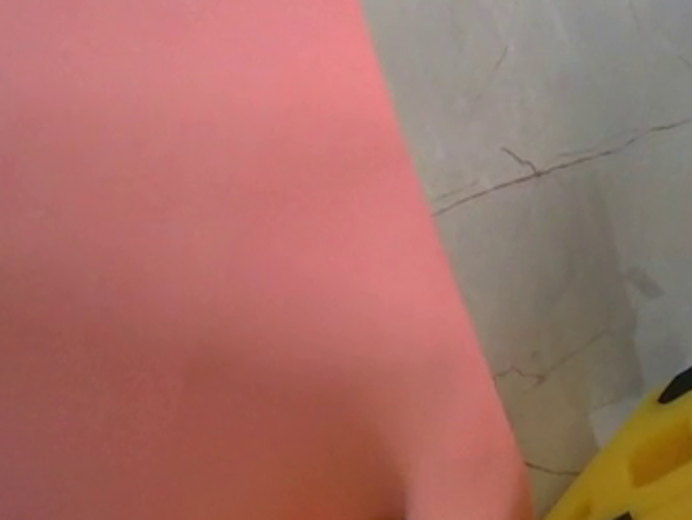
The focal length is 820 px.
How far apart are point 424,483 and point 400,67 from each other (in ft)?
0.162

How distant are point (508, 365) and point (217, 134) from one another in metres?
0.054

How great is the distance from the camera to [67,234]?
0.070 metres

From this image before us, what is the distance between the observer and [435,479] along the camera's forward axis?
9.5 cm

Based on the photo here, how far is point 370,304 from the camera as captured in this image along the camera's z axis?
90 mm

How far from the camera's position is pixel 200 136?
0.260 feet

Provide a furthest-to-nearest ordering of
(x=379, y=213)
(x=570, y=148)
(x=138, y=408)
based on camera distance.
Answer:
(x=570, y=148)
(x=379, y=213)
(x=138, y=408)

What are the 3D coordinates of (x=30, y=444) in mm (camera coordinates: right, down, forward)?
(-26, 15, 69)

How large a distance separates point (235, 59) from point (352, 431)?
0.040 metres

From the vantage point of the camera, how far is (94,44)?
0.239ft

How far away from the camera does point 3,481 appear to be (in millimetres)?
68

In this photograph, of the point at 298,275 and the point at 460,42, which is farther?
the point at 460,42

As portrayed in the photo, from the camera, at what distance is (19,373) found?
6.8 cm

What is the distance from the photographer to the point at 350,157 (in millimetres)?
93

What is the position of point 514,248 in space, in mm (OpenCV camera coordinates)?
(23, -2, 112)

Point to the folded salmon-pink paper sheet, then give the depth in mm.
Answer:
(63,236), 70 mm

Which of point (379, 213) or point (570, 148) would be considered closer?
point (379, 213)

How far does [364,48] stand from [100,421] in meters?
0.050
